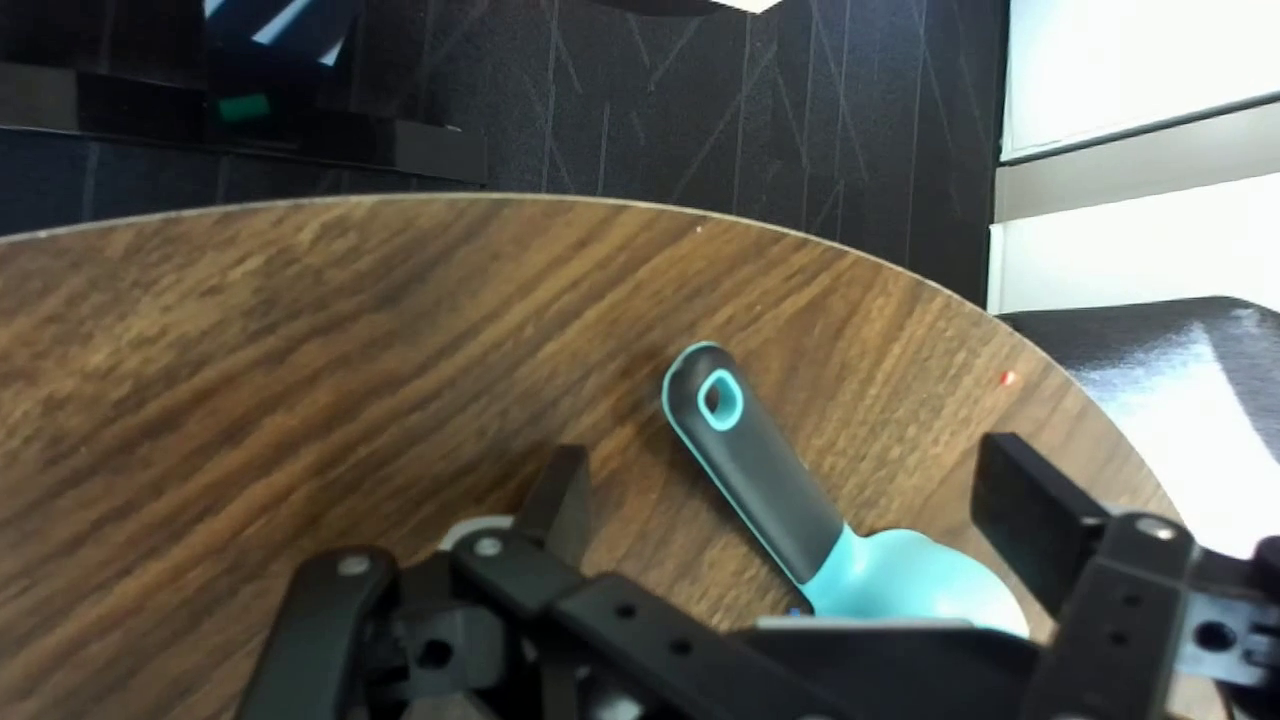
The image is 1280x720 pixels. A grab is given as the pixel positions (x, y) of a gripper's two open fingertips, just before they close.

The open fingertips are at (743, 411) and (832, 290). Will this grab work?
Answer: No

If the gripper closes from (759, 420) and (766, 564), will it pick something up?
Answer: No

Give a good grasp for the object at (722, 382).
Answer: [[740, 626], [840, 440]]

